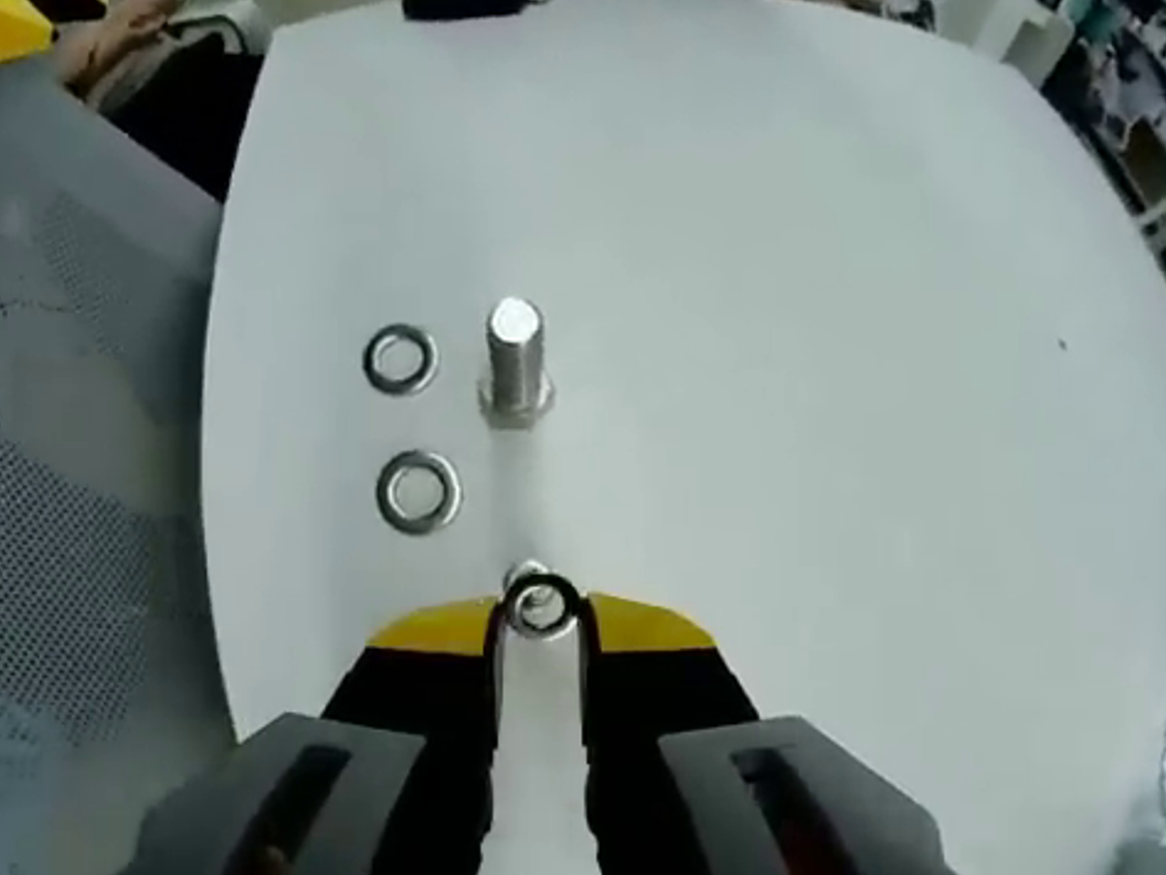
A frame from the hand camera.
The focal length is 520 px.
width of the small washer located at 398,333 in scene: 1.4 inches
the small washer located at 398,333 range from camera: 9.7 inches
